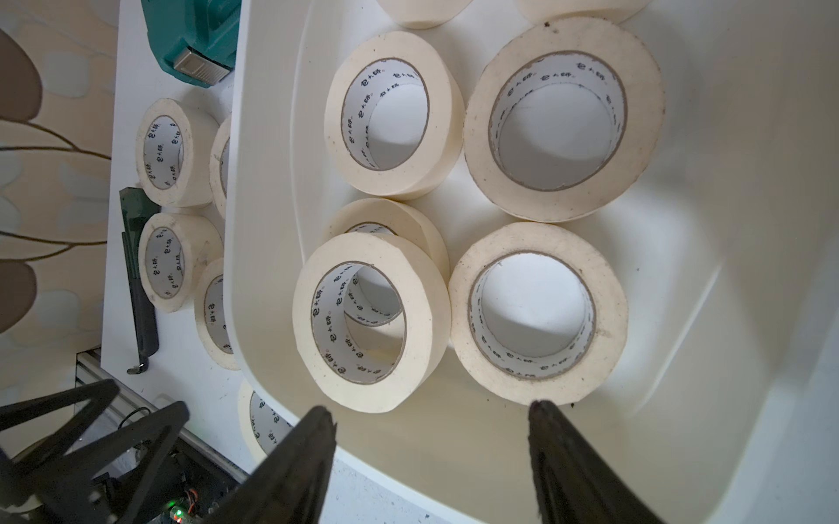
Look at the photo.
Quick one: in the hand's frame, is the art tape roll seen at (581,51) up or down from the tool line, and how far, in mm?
up by 112 mm
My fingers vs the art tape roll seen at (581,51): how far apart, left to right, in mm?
right by 93 mm
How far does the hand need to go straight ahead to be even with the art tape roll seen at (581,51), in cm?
14.7 cm
